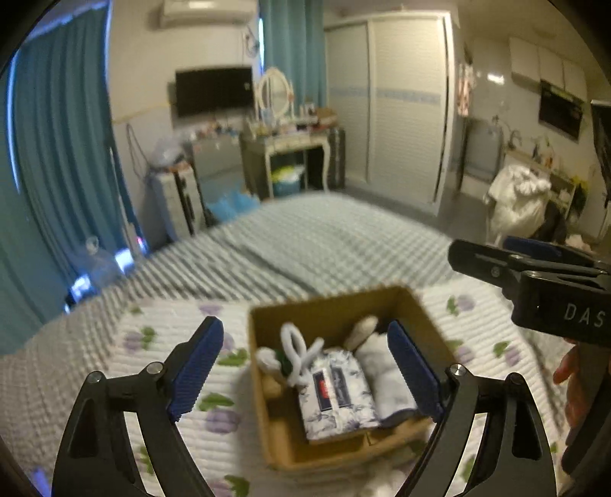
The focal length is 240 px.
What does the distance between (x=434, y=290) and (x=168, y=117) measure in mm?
2073

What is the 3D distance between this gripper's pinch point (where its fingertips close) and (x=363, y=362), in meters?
0.204

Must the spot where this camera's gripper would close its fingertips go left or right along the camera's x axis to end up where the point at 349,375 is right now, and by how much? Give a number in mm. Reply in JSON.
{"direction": "right", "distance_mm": 56}

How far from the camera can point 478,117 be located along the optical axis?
6.862ft

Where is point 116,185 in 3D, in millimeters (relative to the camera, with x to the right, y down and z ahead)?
(-1498, -576, 1391)

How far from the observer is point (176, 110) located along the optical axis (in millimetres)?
1445

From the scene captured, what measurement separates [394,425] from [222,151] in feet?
6.102

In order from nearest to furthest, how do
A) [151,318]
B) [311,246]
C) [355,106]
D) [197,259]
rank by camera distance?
[151,318] → [197,259] → [311,246] → [355,106]

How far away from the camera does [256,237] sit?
22.19 inches

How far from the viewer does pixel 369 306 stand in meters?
0.318

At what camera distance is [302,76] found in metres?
1.988

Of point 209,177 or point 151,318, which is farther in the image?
point 209,177

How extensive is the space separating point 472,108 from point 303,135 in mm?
2494

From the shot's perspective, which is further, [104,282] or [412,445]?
[104,282]

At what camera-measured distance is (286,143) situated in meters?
1.882

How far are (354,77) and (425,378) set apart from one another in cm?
275.8

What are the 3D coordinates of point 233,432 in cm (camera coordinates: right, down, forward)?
(-8.9, 22.3, 23.0)

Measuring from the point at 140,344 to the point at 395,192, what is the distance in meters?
2.517

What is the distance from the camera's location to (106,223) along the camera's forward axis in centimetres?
145.8

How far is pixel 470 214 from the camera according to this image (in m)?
2.137

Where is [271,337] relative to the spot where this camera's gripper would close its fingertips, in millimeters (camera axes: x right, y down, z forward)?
(-42, 71, 169)

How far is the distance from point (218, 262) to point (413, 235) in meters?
0.467

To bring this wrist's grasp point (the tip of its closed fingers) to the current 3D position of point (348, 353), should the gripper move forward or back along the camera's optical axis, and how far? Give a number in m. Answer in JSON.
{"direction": "forward", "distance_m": 0.155}

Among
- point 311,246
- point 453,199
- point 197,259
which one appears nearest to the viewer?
point 197,259

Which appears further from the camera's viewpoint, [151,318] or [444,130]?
[444,130]

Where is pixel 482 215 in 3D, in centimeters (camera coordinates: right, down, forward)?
(209.4, -48.9, 214.5)

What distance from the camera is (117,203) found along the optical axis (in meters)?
1.449
